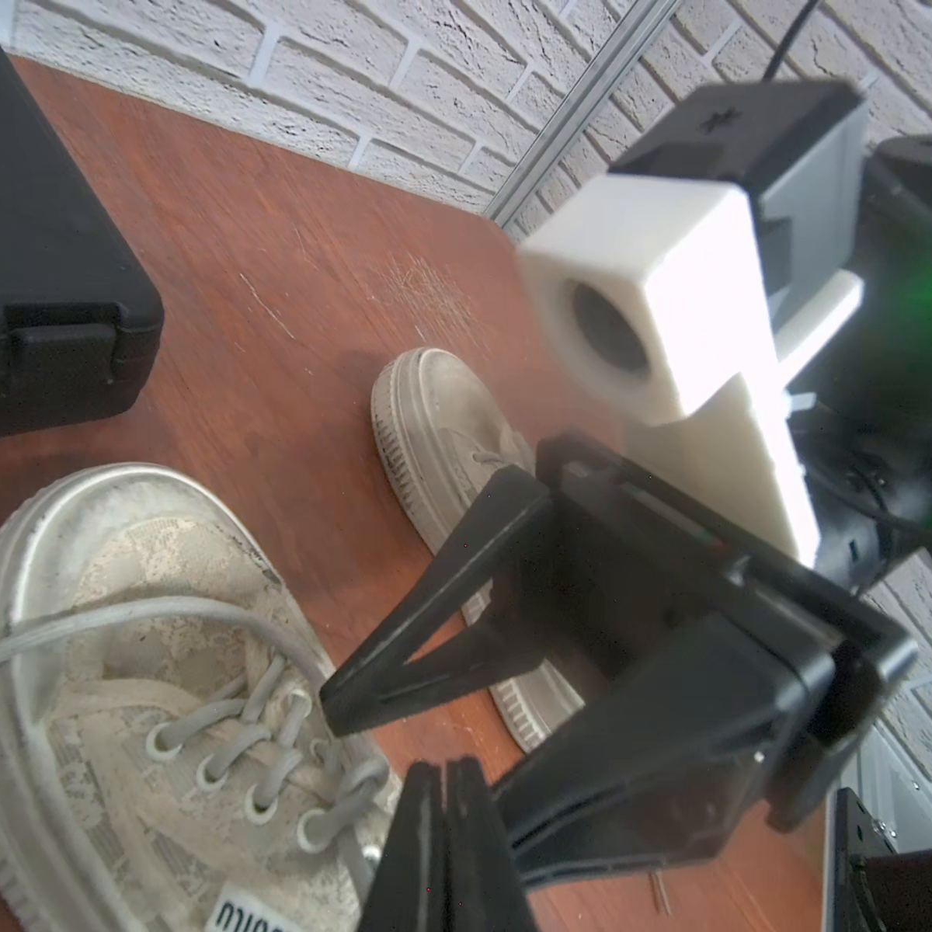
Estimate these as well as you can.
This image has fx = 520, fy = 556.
**Question:** What's the left-right separation from the fingertips to the shoe @ [171, 801]?
**Answer:** 2.7 inches left.

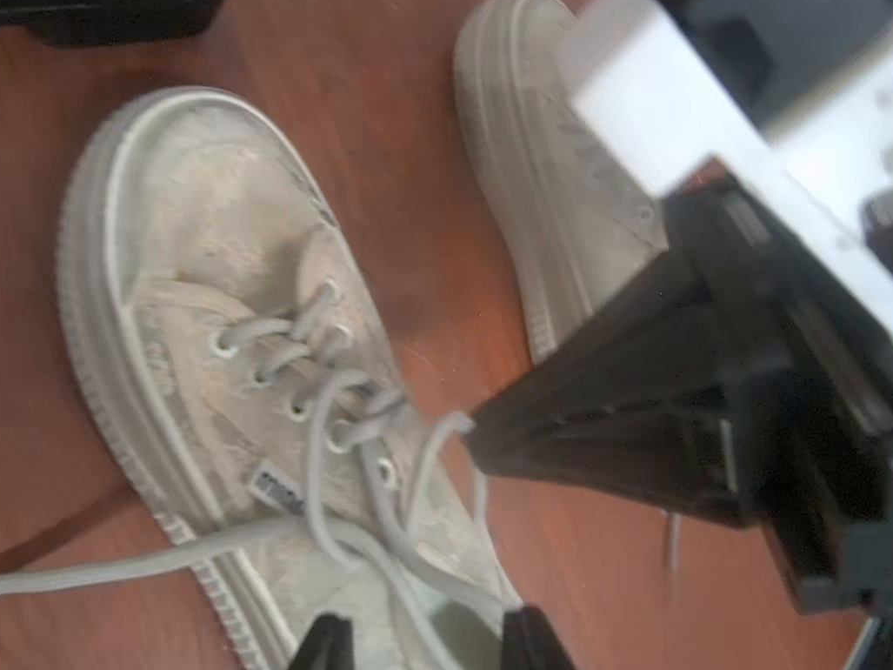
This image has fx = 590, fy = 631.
**Question:** What's the left-right separation from the fingertips to the shoe @ [582, 228]?
**Answer:** 2.9 inches right.

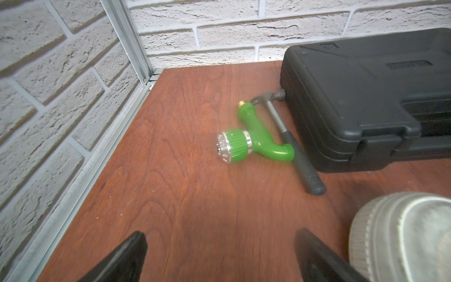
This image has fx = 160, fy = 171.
**Question:** What's the left-right separation from the fingertips to the black plastic case @ [367, 88]?
**Answer:** 6.0 inches right.

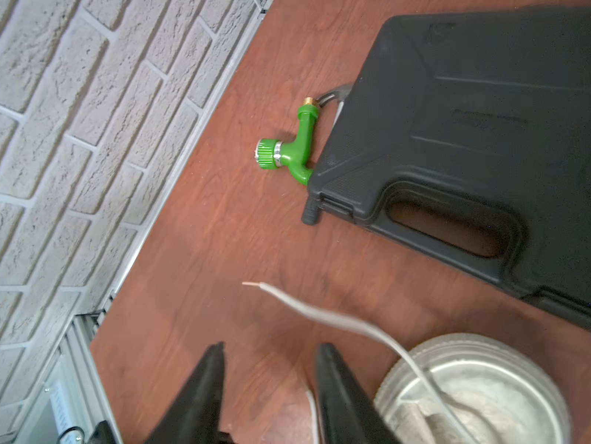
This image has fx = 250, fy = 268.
**Question:** What's the left-right separation from the fingertips to the black plastic case @ [487, 125]?
**Answer:** 5.9 inches right.

